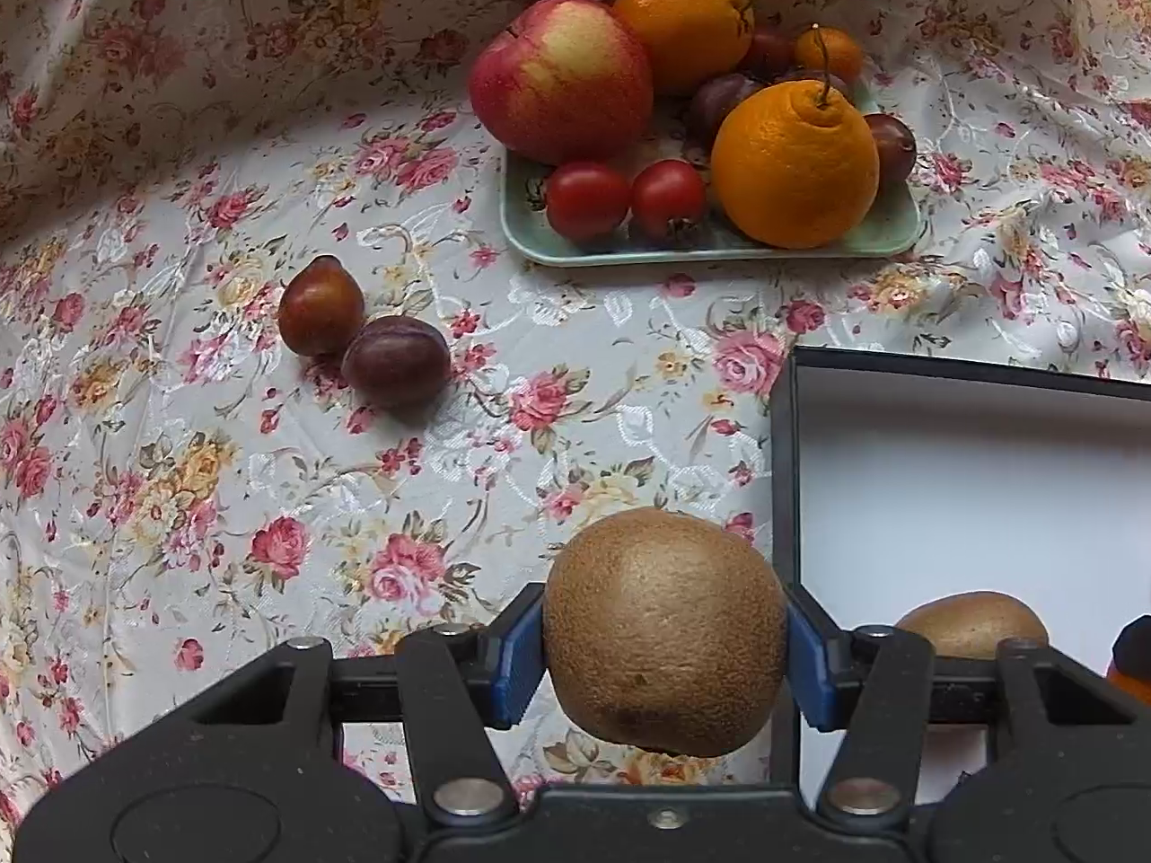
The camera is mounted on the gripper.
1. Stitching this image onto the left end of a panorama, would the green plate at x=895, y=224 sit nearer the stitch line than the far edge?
yes
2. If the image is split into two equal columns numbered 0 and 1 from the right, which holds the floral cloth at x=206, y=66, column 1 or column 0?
column 1
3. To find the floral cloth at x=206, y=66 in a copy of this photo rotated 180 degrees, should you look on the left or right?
right
